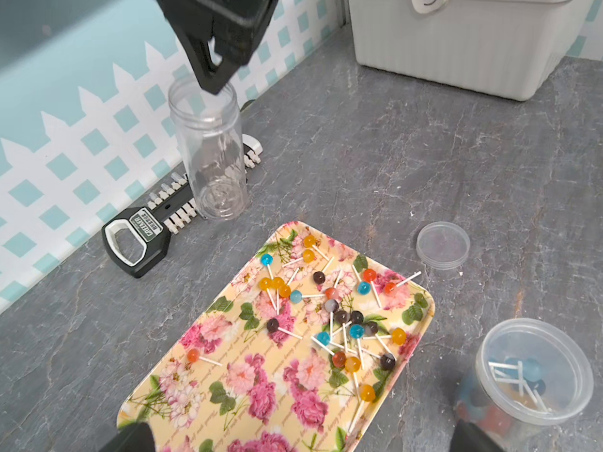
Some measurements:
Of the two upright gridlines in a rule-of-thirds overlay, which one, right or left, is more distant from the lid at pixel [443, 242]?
Left.

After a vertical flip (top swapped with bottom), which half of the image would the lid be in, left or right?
Right.

